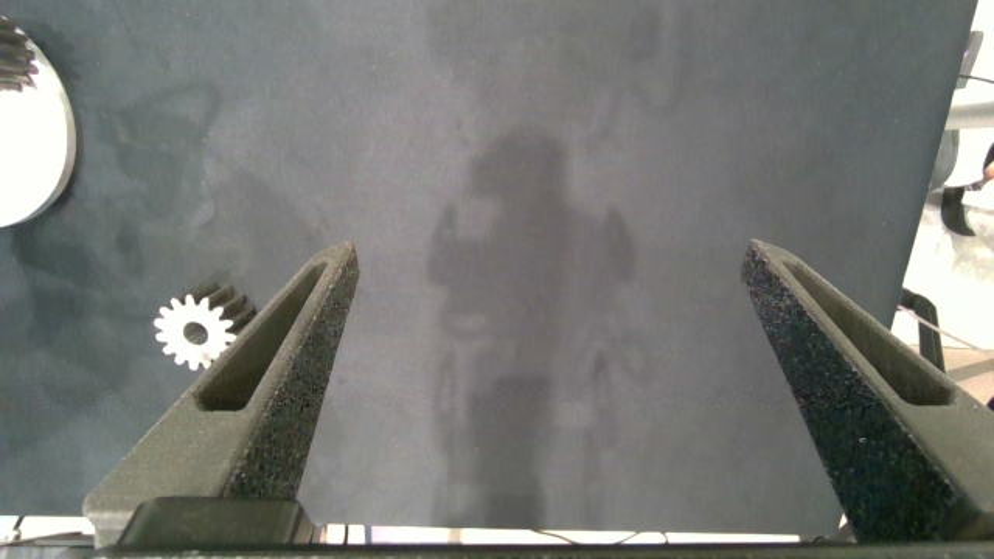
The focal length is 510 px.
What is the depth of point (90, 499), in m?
0.066
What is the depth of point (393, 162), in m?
0.315
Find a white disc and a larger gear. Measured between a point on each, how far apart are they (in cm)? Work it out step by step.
White disc: at (28, 140), depth: about 30.4 cm
Larger gear: at (196, 329), depth: about 32.4 cm
Difference across the image: about 14.7 cm
Depth difference = 32.4 - 30.4 = 2.0 cm
Distance = sqrt(difference across the image^2 + depth difference^2) = sqrt(14.7^2 + 2.0^2) = 14.8 cm
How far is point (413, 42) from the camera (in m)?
0.297
